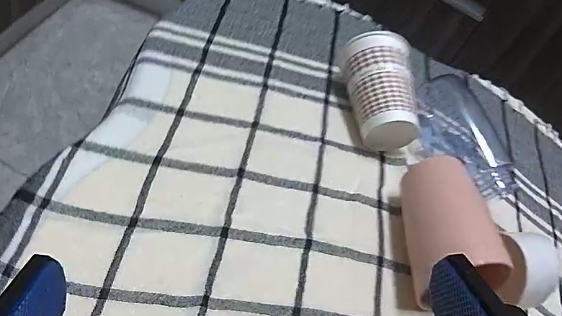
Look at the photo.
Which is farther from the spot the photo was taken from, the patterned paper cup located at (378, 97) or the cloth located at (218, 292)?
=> the patterned paper cup
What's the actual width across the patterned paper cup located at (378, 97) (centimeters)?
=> ~6.2 centimeters
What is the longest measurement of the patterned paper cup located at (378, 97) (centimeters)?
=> ~11.7 centimeters
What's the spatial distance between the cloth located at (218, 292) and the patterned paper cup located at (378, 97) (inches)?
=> ~8.5 inches
